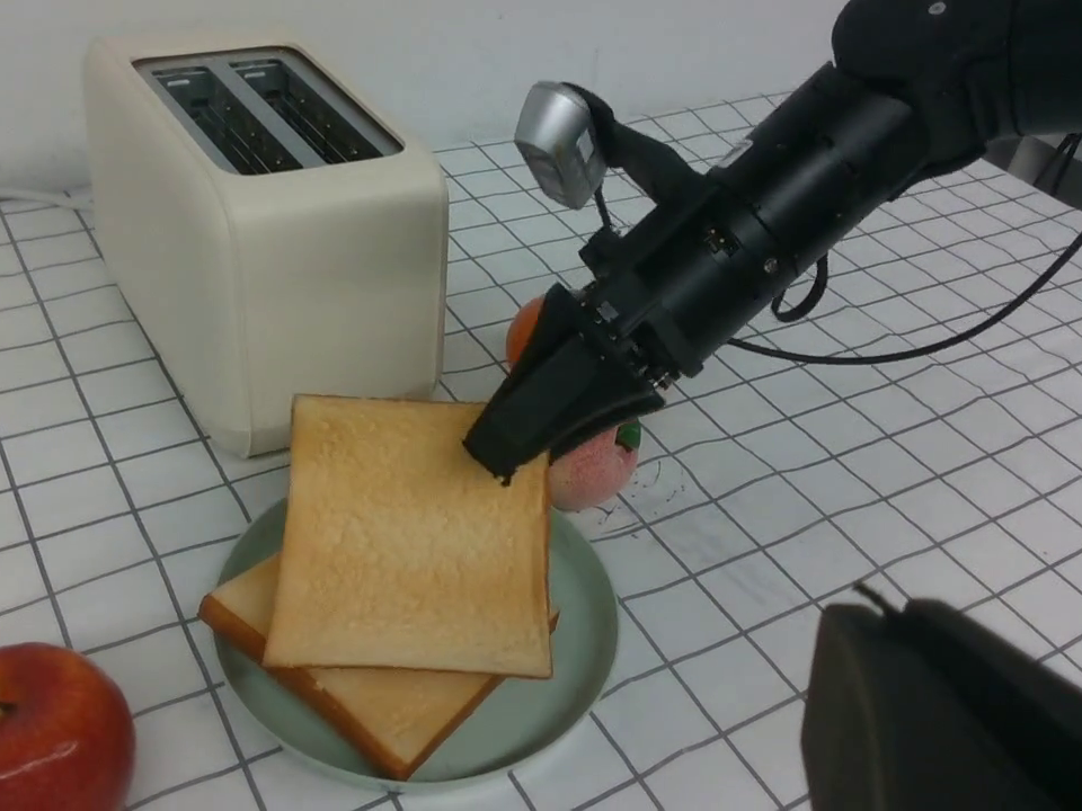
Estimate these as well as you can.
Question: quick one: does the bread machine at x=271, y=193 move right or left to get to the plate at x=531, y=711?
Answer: right

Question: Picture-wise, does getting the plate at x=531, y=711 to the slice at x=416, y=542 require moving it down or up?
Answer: up

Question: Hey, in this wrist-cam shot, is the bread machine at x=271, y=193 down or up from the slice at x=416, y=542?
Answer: up

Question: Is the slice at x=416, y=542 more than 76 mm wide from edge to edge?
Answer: yep

